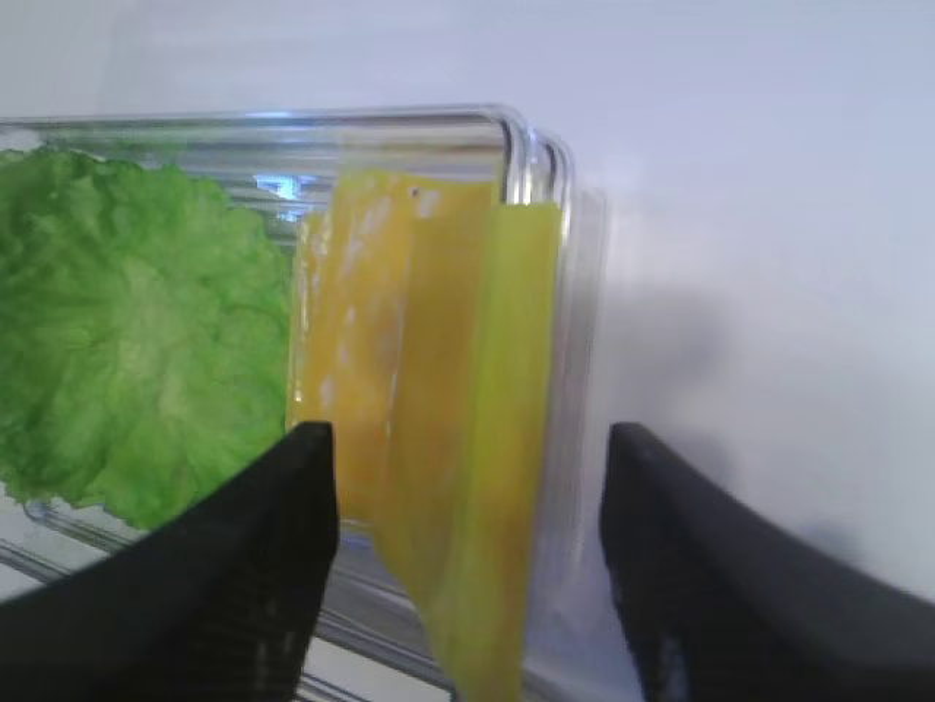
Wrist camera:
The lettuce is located 7 inches from the end effector's fingertips.
